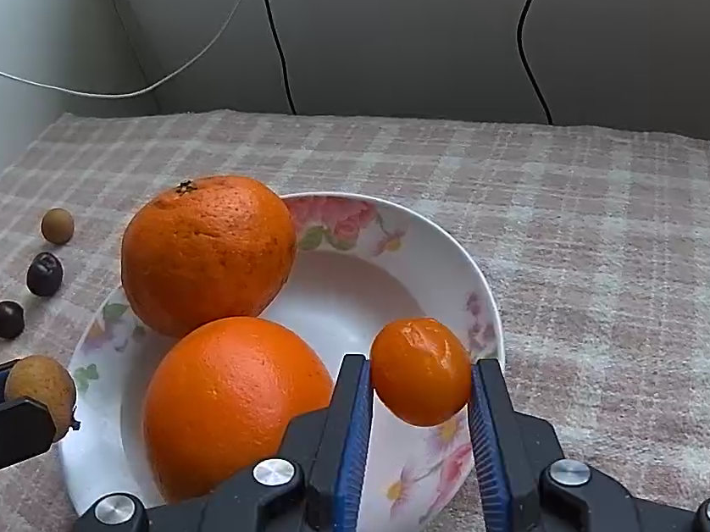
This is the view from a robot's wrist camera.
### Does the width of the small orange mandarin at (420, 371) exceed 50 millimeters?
nope

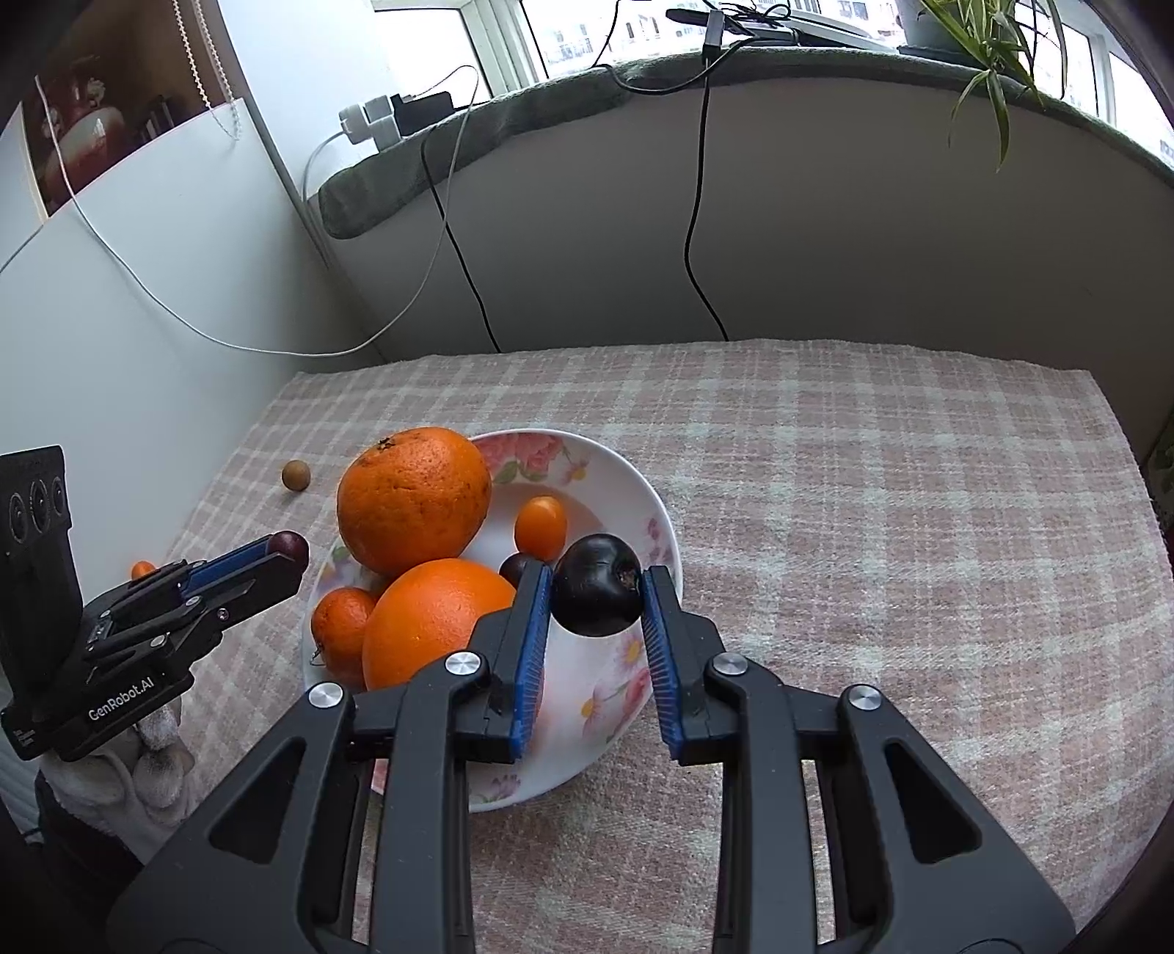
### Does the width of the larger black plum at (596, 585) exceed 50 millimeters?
nope

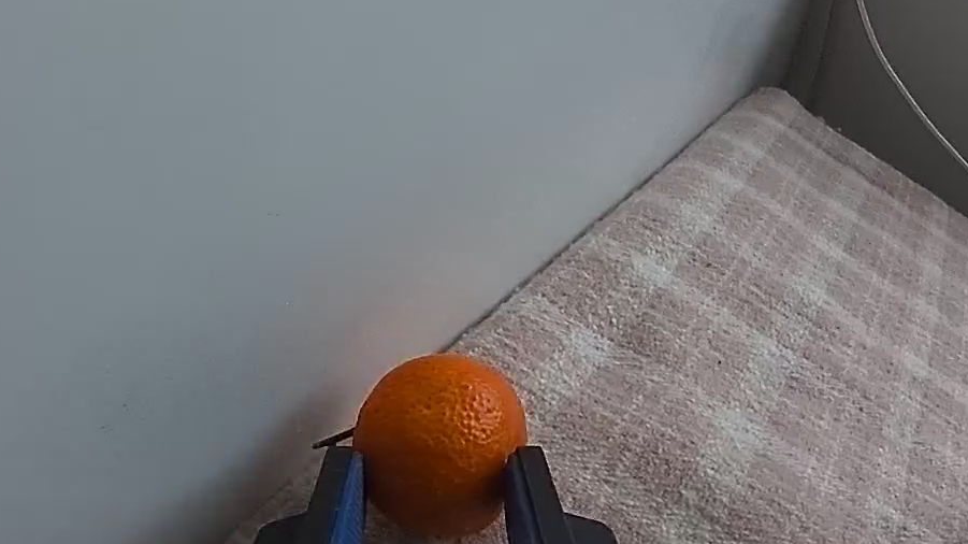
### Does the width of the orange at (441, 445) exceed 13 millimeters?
yep

